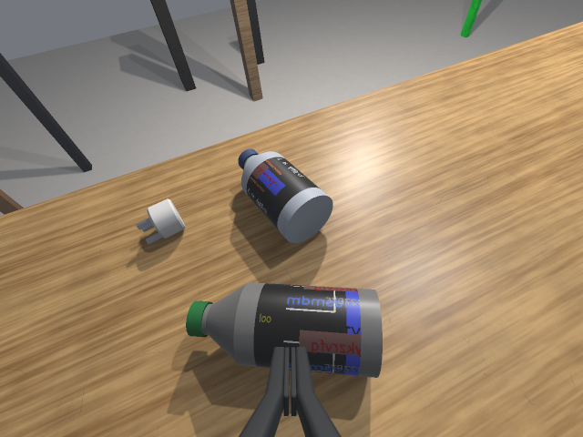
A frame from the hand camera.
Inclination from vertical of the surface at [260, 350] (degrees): 37 degrees
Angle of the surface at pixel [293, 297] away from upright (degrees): 68 degrees
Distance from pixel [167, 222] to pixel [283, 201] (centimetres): 14 cm
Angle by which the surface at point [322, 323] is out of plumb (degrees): 77 degrees
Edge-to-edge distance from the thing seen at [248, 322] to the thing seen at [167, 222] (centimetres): 11 cm
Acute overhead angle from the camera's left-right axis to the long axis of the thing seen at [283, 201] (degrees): 54 degrees
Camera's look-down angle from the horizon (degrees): 51 degrees
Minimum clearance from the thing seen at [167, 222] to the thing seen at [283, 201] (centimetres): 8 cm
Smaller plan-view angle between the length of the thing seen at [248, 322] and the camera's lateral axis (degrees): 6 degrees
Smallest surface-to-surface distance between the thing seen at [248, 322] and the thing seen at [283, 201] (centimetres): 6 cm
